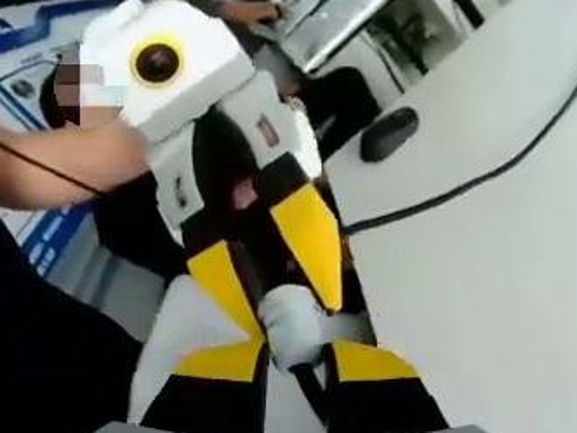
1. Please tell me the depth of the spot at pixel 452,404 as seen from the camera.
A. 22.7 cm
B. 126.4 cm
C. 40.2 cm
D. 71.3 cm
A
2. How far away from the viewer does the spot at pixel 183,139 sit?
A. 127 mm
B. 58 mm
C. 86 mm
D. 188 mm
D
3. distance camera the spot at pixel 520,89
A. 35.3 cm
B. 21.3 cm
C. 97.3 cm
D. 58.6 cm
A
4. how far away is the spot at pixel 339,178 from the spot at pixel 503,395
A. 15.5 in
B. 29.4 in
A
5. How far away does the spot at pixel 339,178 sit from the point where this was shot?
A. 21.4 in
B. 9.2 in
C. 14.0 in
A
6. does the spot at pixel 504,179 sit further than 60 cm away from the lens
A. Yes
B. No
B
